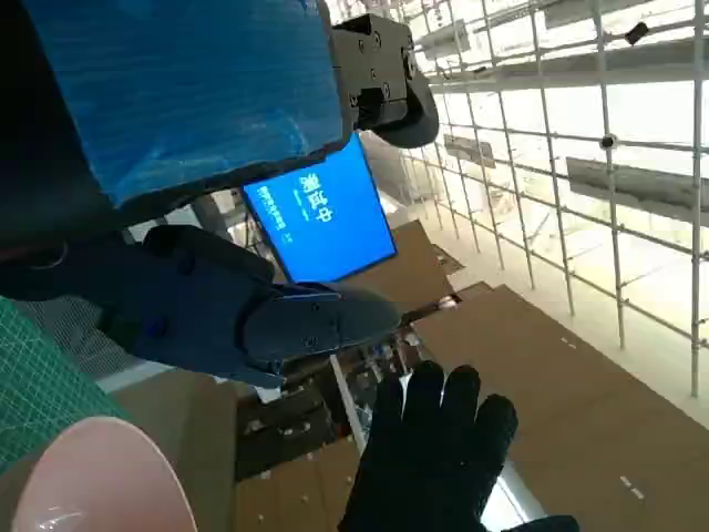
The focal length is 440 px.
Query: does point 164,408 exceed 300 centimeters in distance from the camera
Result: No
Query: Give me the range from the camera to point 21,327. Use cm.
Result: 38.5 centimeters
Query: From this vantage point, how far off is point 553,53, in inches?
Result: 114.7 inches
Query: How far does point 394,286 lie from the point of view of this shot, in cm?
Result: 382.4 centimeters
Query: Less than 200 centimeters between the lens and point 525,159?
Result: No
